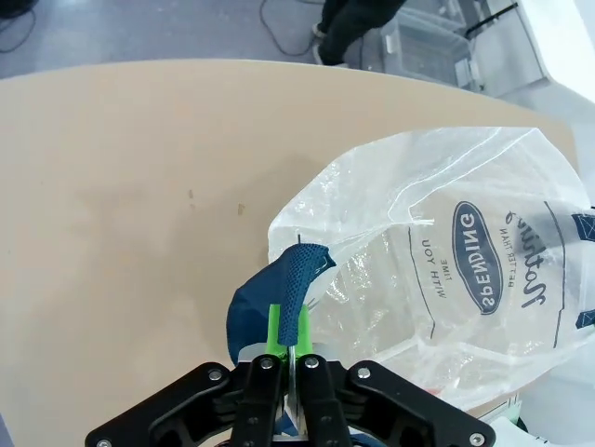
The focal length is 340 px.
What's the z-distance of the spot at pixel 21,228 from the camera? [cm] Round it.

30 cm.

Which is at a greater distance from the camera, the spot at pixel 149,252 or the spot at pixel 193,393?

The spot at pixel 149,252.

closest to cam between the spot at pixel 274,58 and the spot at pixel 554,410?

The spot at pixel 554,410.

